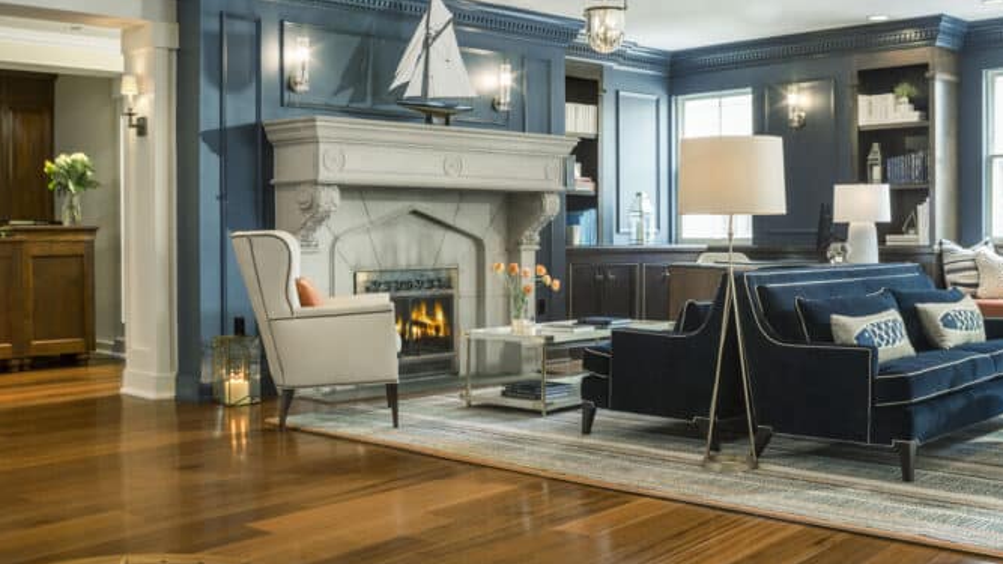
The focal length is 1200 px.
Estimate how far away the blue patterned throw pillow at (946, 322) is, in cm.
555.9
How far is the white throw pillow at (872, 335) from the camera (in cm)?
491.4
